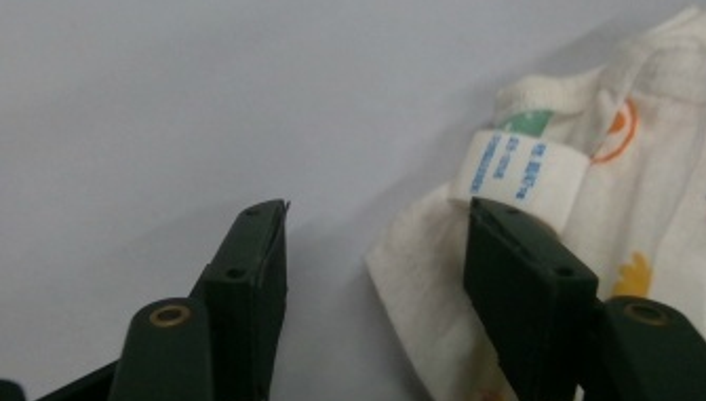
depth at pixel (x=441, y=153): 13.2 cm
viewer distance to pixel (x=213, y=150): 12.4 cm
pixel (x=226, y=165) z-depth: 12.3 cm
camera range to pixel (x=700, y=87): 11.1 cm
